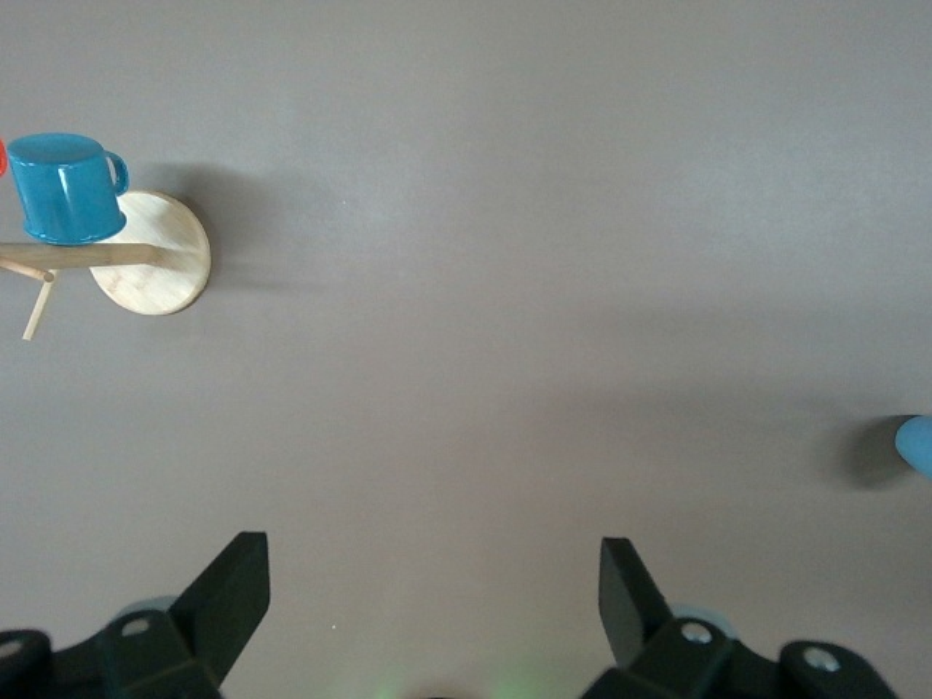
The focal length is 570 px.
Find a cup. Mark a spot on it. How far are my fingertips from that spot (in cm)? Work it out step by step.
Where the fingertips would meet: at (435, 569), depth ≈ 16.4 cm
Cup: at (69, 190), depth ≈ 44.4 cm
Forward = object depth - fingertip depth = 44.4 - 16.4 = 28.0 cm
Right of the fingertips ≈ -30.8 cm
Down from the fingertips ≈ -19.4 cm
Total distance = √(forward² + right² + down²) = √(28.0² + (-30.8)² + (-19.4)²) = 45.9 cm
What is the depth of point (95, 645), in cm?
10.2
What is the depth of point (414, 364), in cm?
61.8
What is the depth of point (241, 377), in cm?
62.7
